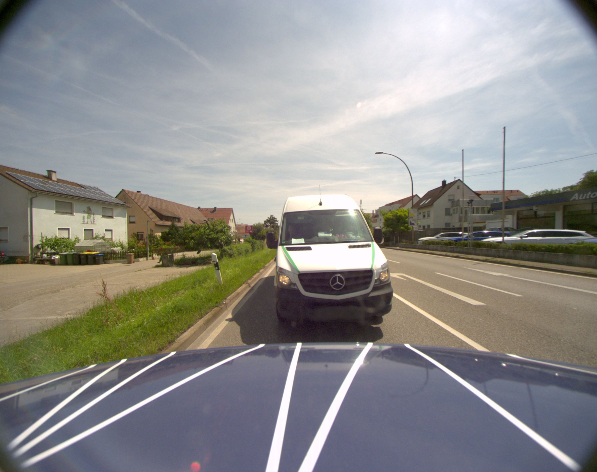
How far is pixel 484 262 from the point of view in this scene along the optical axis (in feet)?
34.8

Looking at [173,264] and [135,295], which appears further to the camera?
[173,264]

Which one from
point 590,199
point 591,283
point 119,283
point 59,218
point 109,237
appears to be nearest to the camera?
point 591,283

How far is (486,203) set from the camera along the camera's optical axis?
3742 centimetres

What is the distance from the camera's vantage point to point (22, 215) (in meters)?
18.9

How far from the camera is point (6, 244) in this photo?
748 inches

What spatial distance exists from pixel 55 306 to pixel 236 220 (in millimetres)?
71498

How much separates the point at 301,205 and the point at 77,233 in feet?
99.9

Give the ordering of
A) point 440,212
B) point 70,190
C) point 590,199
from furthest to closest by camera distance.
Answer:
1. point 440,212
2. point 70,190
3. point 590,199

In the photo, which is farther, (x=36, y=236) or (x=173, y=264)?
(x=36, y=236)

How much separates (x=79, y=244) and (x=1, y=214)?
592 centimetres

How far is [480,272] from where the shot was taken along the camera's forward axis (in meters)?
8.46

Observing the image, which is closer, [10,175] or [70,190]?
[10,175]

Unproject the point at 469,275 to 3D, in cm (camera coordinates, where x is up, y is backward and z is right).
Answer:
(-143, -805, 650)

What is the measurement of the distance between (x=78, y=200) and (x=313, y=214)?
99.6 ft

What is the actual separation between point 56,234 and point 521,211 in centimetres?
4712

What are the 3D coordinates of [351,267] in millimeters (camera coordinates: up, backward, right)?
(-444, -3222, 802)

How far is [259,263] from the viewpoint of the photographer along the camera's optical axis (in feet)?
38.1

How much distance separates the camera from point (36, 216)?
1943 cm

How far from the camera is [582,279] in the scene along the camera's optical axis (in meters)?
6.77

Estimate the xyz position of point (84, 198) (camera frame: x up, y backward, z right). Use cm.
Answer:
(450, -2345, -2408)

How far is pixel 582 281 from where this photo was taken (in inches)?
265

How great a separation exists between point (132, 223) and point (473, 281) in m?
44.3
